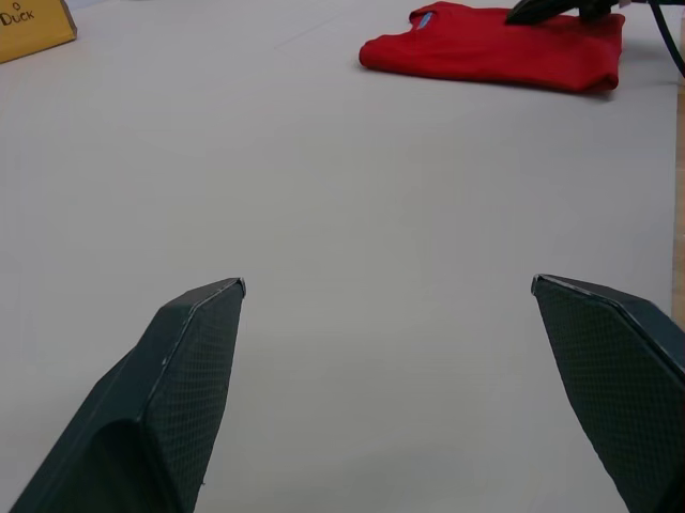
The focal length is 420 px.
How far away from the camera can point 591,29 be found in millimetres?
413

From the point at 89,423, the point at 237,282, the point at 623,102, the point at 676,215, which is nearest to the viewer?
the point at 89,423

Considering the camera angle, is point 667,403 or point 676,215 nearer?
point 667,403

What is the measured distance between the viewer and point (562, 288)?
88 millimetres

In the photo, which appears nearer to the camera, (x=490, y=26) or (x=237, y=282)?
(x=237, y=282)

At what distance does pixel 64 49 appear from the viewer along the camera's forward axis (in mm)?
540

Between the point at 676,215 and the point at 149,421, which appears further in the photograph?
the point at 676,215

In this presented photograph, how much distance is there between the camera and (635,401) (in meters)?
0.067

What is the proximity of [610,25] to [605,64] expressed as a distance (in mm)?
97

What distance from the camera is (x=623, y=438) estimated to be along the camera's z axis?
0.069m

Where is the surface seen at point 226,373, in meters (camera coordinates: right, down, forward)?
(-0.024, 0.024, 0.085)

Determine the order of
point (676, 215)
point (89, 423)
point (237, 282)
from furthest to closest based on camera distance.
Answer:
1. point (676, 215)
2. point (237, 282)
3. point (89, 423)

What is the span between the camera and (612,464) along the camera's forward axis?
7.2 cm

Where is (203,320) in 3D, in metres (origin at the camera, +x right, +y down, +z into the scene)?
(-0.025, 0.012, 0.075)

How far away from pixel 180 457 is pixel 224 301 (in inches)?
1.24

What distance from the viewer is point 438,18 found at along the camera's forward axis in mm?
464

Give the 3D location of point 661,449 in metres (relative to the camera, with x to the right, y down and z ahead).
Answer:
(0.047, 0.029, 0.061)

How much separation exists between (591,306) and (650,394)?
0.061 feet

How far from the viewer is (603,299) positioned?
75mm

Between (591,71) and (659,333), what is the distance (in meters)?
0.381

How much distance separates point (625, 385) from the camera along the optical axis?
69 mm

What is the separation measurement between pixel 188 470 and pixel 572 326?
0.250ft
